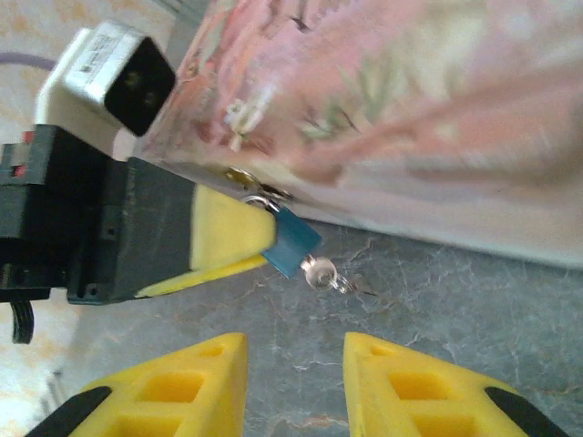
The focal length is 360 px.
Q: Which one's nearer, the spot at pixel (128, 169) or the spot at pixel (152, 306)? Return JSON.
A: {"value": "spot at pixel (128, 169)"}
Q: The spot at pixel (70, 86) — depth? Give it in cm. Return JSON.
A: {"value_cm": 15.6}
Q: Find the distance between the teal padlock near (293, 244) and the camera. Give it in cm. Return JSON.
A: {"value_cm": 16.1}
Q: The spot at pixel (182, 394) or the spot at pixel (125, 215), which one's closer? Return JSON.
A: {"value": "spot at pixel (182, 394)"}
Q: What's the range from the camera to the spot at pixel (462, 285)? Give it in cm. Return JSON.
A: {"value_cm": 16.5}
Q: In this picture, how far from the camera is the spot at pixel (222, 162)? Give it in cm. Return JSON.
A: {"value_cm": 16.4}
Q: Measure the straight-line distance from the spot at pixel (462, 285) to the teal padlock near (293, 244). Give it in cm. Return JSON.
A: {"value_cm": 8.1}
